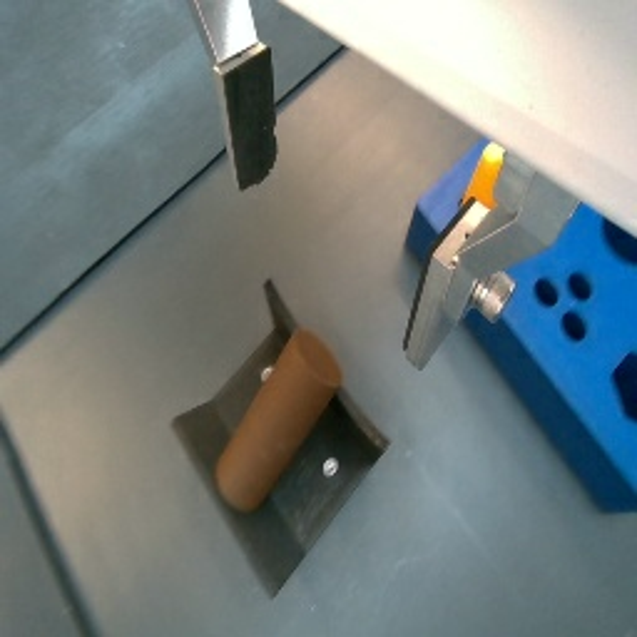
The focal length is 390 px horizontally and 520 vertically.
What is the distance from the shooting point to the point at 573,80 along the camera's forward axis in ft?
0.222

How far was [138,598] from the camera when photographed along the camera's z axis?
29.0 centimetres

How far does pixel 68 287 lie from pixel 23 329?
0.049 meters

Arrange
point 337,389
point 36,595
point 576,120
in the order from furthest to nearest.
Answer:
point 36,595, point 337,389, point 576,120

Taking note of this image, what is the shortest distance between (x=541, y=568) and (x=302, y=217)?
29.4 centimetres

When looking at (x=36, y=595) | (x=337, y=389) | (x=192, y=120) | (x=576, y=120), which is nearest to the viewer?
(x=576, y=120)

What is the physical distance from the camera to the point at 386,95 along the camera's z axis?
0.417m

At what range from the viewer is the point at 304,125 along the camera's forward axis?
40.9 centimetres

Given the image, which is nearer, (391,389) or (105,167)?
(391,389)

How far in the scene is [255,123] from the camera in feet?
0.501

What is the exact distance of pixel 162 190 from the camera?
14.89 inches

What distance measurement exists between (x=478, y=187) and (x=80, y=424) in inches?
14.05

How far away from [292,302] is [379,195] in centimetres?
12.0

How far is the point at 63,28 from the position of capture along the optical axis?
325mm

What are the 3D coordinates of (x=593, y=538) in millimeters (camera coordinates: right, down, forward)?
(214, 125, 292)

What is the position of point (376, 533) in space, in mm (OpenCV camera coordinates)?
(50, 124, 298)

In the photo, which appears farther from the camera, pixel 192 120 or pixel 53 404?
pixel 192 120

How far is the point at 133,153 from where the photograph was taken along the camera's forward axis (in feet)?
1.186

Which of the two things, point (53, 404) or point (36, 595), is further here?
point (53, 404)

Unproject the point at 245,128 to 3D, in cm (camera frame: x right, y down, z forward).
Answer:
(-2.6, -5.6, 15.2)

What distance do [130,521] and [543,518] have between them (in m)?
0.323

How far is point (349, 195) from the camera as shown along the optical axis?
383 millimetres

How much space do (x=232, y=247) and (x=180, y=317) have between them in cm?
6.9
